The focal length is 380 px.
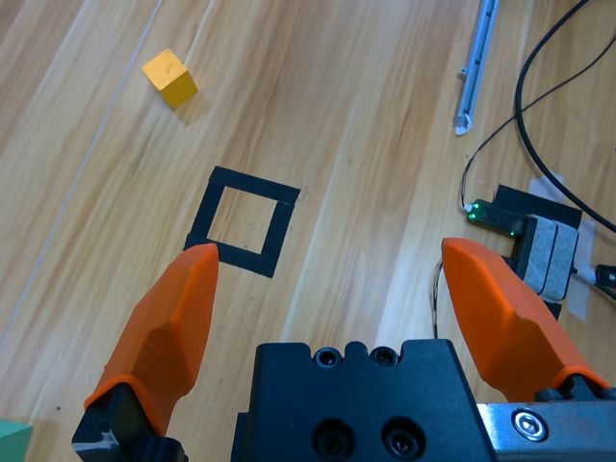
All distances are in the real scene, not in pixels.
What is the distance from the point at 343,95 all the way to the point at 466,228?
0.671 feet

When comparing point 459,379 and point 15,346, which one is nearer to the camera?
point 459,379

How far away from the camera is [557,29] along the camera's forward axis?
444mm

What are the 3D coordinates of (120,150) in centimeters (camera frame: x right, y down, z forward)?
(-21.9, -9.8, 44.2)

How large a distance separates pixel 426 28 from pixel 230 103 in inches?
10.03

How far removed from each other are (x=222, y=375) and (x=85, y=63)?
0.421m

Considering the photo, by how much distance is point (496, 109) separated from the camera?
1.395 ft

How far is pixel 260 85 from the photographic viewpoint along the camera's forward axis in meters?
0.451

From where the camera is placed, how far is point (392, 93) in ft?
1.437

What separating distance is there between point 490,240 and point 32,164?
20.78 inches

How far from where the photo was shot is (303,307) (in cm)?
38.7

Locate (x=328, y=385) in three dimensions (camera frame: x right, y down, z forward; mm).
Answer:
(4, 29, 71)

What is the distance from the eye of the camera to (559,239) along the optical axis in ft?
1.207

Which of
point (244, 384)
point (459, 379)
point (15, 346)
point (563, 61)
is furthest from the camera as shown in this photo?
point (563, 61)

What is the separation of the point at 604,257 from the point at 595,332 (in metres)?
0.077

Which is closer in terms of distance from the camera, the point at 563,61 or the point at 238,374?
the point at 238,374

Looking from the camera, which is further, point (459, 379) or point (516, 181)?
point (516, 181)

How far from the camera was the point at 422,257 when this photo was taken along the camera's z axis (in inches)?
15.40

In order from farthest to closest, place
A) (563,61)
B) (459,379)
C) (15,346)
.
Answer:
(563,61) → (15,346) → (459,379)

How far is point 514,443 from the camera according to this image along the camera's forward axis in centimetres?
6.4

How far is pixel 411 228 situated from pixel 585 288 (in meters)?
0.179

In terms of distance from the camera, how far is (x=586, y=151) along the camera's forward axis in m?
0.407

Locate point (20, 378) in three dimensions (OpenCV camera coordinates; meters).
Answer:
(-0.297, 0.150, 0.389)
